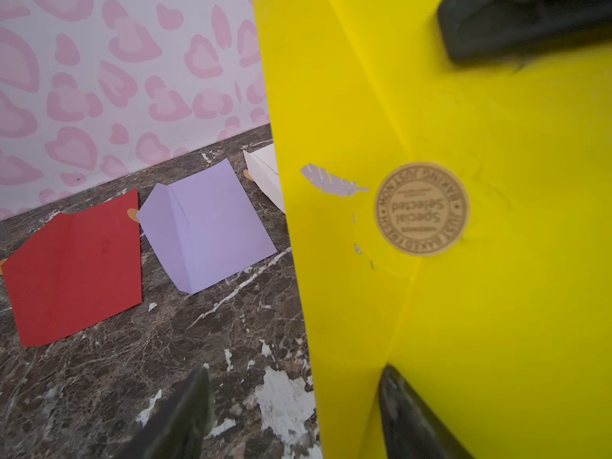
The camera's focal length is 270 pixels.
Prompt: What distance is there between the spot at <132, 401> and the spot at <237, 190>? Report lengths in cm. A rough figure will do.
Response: It's about 27 centimeters.

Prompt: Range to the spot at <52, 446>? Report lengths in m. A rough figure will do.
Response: Estimated at 0.22 meters.

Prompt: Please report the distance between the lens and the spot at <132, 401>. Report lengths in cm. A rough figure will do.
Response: Roughly 24 centimeters.

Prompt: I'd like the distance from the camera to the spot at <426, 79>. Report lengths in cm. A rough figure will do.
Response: 7 centimeters or so.

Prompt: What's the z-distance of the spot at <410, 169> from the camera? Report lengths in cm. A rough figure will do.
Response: 8 centimeters, roughly.

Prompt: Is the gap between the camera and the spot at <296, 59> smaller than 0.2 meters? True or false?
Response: true

